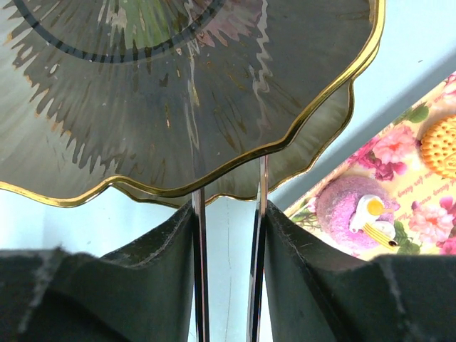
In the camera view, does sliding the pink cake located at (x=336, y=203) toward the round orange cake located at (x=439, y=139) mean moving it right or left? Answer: right
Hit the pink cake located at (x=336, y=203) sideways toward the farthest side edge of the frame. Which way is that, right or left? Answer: left
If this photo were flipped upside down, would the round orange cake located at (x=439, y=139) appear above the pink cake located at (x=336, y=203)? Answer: no
